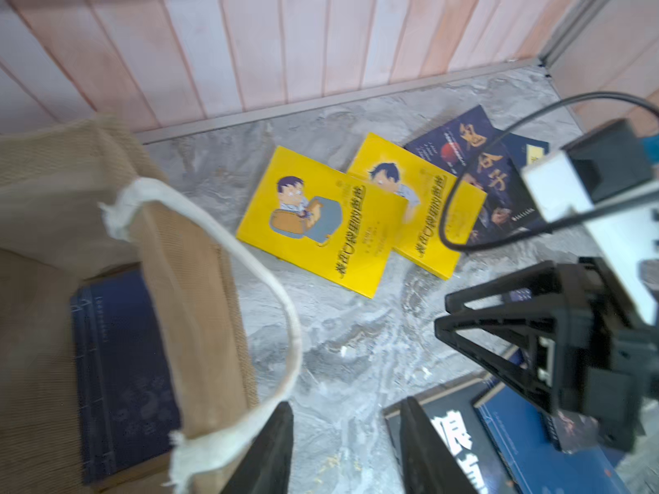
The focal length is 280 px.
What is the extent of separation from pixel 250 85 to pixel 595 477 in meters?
0.698

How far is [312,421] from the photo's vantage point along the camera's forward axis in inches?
13.33

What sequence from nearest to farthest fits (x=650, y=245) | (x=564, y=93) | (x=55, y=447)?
(x=650, y=245)
(x=55, y=447)
(x=564, y=93)

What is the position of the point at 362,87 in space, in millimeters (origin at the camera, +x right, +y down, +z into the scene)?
(63, -278, 517)

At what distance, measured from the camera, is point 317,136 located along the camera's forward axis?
47.3cm

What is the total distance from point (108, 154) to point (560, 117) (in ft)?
2.406

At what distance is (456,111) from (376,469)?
56.1 cm

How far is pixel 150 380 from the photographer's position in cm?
30.6

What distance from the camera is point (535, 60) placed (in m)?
0.595

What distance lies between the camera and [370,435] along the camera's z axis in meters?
0.337

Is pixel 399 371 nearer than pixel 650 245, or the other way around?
pixel 650 245

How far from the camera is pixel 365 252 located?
38.6cm

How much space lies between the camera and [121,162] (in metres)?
0.171

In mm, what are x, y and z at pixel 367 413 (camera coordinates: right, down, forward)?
(49, 199, 345)

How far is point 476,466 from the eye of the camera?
0.327 metres

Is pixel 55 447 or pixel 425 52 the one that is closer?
pixel 55 447

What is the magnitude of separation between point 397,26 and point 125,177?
45.9 cm

